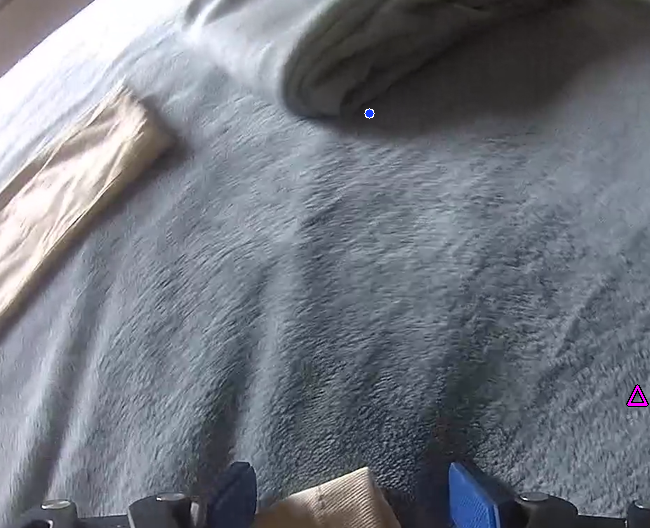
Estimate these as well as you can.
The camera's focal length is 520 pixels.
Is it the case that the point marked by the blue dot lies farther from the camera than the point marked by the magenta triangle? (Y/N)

Y

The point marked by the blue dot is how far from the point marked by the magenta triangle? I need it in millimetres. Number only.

197

